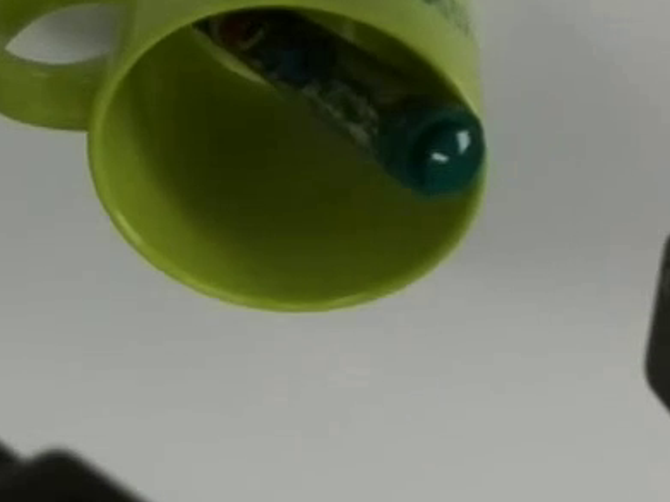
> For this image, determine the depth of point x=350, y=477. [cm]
about 49.0 centimetres
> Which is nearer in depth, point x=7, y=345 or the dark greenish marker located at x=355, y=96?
the dark greenish marker located at x=355, y=96
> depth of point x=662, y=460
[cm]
about 47.3 centimetres
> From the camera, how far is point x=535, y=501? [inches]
about 19.4 inches
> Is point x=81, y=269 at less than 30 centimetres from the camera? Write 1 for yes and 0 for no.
0
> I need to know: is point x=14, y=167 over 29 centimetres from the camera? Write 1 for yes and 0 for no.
1
